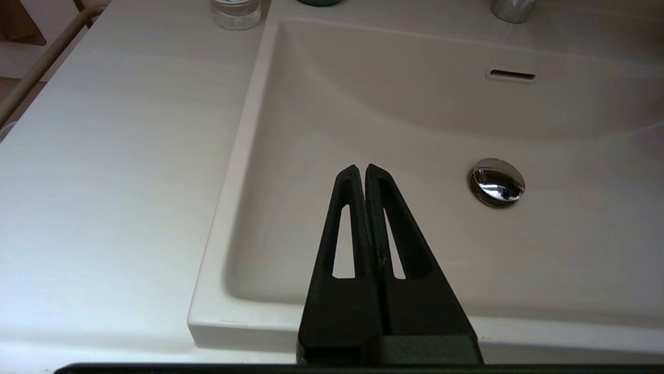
If the photo were read like a map with north at the top, which of the faucet or the chrome drain plug would be further south? The chrome drain plug
If I add a logo on one half, which half makes it overlap the chrome drain plug, left or right? Right
In pixel coordinates where y counts downward from the top row, which of the chrome drain plug or the faucet has the smaller y value? The faucet
Compared with the left side of the image, does the right side show more or less of the chrome drain plug? More
